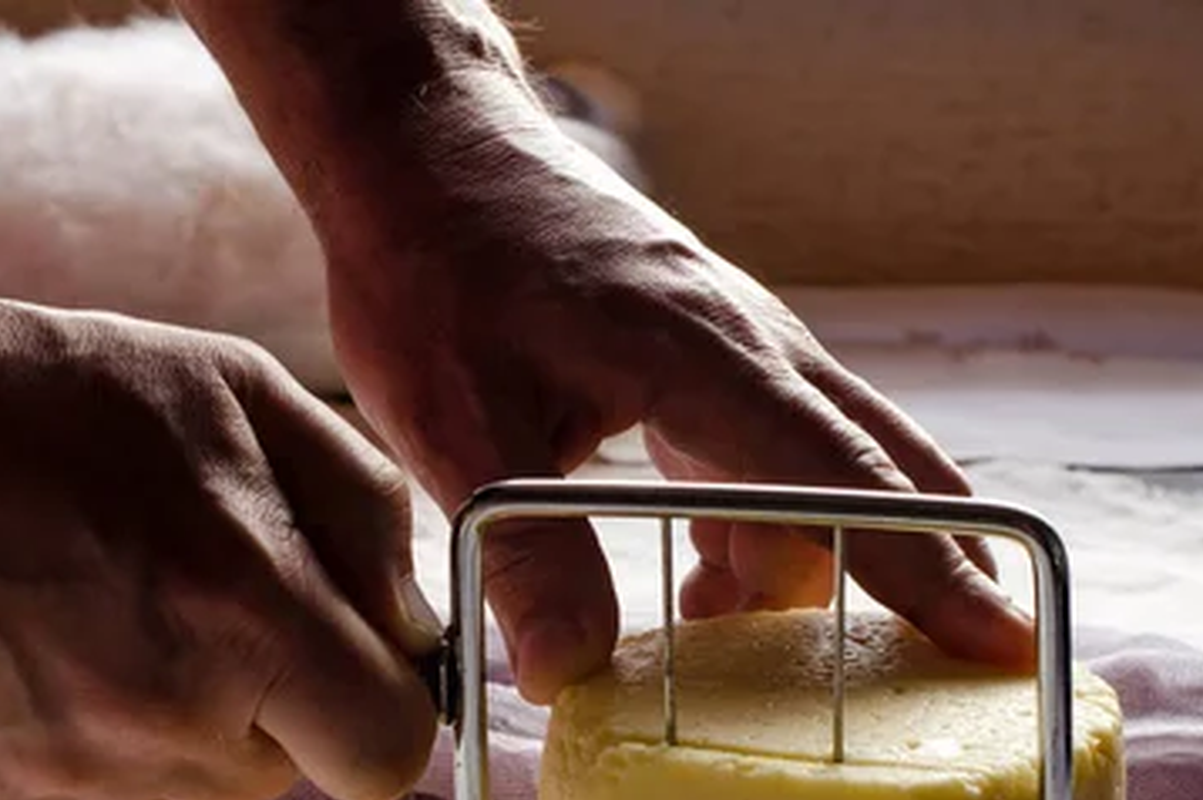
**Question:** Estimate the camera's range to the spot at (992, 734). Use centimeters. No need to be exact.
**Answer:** 78 centimeters

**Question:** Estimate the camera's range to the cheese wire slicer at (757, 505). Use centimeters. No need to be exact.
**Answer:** 73 centimeters

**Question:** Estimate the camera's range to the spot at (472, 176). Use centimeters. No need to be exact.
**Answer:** 89 centimeters

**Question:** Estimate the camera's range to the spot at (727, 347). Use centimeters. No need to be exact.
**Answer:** 85 centimeters

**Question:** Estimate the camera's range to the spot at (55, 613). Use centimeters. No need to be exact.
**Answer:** 73 centimeters

